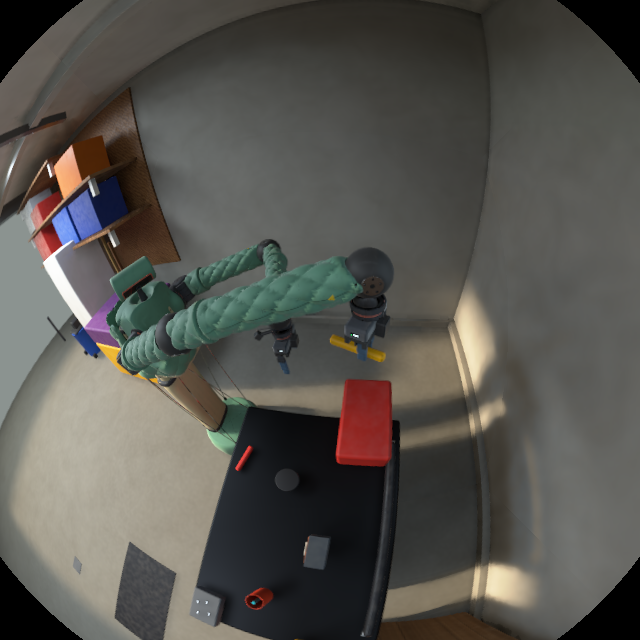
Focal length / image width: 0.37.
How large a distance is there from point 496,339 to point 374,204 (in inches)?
59.84

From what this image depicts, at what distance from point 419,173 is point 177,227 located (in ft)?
8.34

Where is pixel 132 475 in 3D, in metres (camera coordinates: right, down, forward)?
(-1.894, 1.571, 1.528)

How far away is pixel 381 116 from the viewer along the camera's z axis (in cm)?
133.3

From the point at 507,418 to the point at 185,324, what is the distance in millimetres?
1923

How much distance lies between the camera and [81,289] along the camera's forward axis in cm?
198.8

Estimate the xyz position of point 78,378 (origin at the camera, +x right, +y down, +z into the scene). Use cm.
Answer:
(-407.8, 98.8, 248.9)

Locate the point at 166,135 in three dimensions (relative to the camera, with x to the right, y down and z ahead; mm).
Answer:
(-1511, -1816, 1516)

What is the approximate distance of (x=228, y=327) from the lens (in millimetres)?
431

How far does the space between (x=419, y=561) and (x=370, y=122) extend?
10.777 ft

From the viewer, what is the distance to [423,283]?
91.93 inches

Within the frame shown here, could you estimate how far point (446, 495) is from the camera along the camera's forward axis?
4.335 feet

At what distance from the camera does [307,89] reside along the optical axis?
4.081ft

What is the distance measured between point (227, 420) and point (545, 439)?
7.487ft

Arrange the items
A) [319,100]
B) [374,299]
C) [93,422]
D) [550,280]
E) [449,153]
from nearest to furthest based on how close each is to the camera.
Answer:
1. [374,299]
2. [550,280]
3. [319,100]
4. [449,153]
5. [93,422]

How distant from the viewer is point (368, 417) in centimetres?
92.6

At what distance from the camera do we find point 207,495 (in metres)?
1.48

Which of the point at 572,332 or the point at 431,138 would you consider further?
the point at 431,138

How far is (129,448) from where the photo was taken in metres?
1.75

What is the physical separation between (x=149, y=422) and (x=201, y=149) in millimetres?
2843

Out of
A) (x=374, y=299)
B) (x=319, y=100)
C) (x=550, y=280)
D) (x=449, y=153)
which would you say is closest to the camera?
(x=374, y=299)

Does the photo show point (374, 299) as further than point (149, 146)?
No

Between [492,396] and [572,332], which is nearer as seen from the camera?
[572,332]
